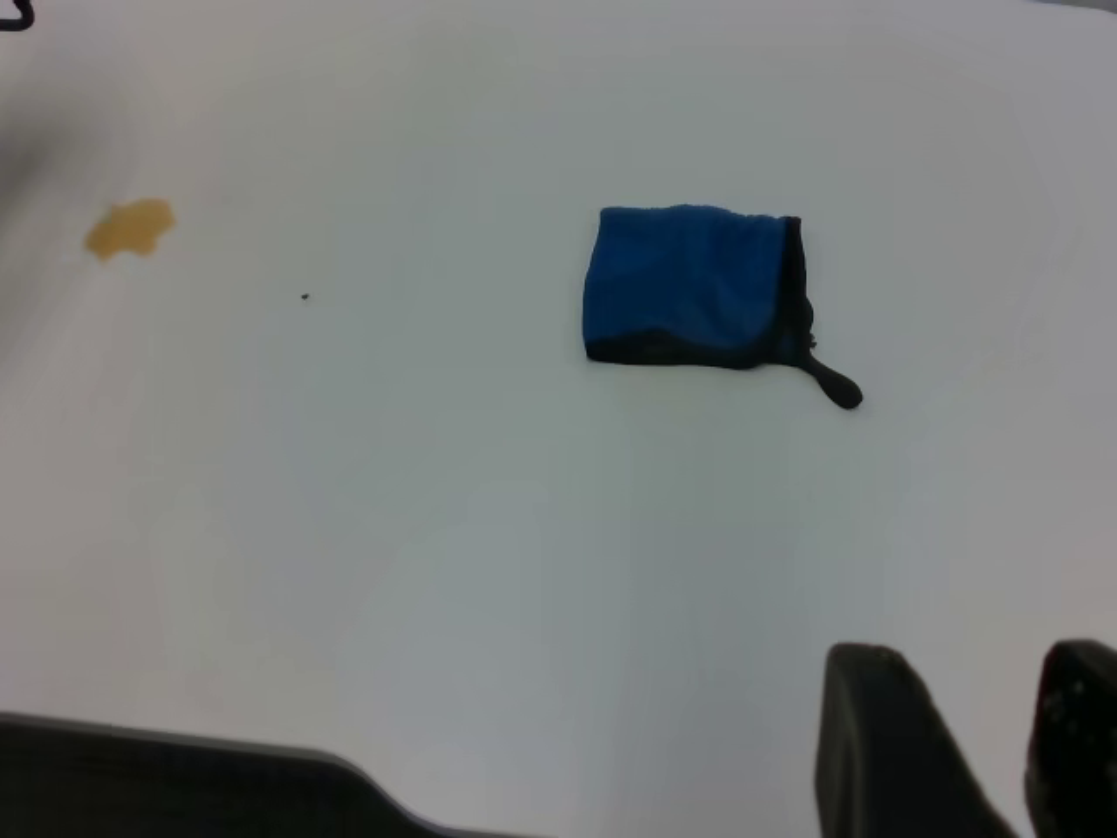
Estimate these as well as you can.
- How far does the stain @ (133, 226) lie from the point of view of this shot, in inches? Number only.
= 24.5
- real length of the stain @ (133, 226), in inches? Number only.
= 1.9
